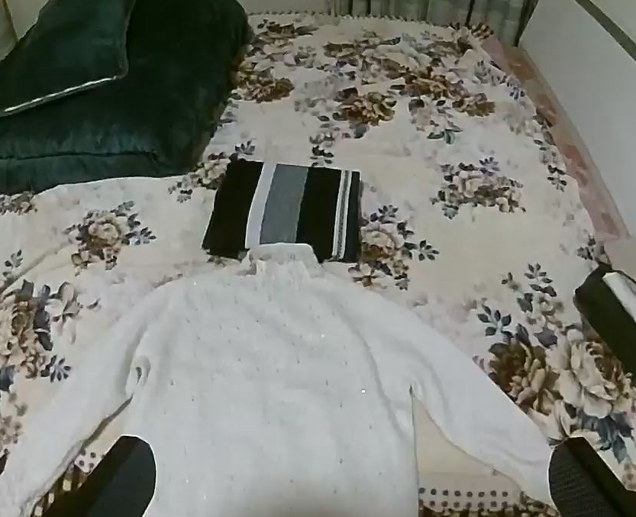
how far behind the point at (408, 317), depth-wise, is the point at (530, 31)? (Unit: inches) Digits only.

28.4

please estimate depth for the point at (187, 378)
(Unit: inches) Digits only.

28.7

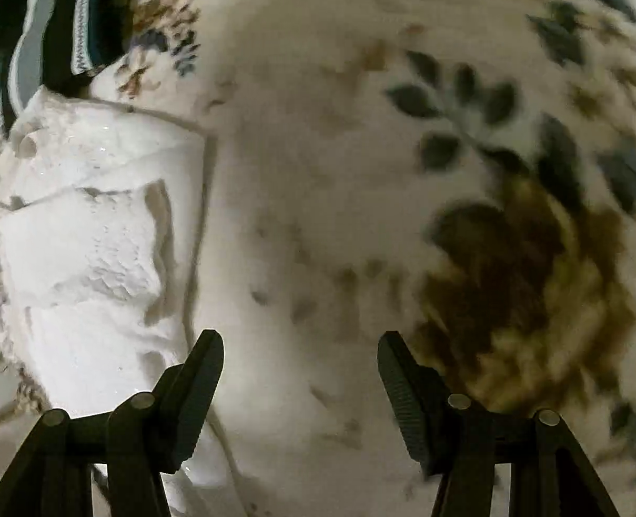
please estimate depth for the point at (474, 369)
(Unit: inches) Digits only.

5.8

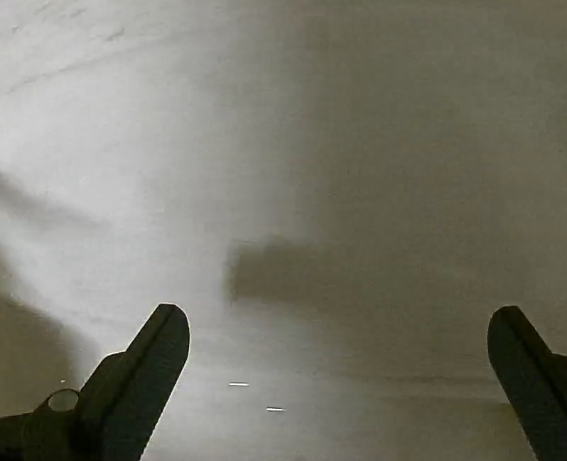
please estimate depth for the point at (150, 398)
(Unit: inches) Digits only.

3.6

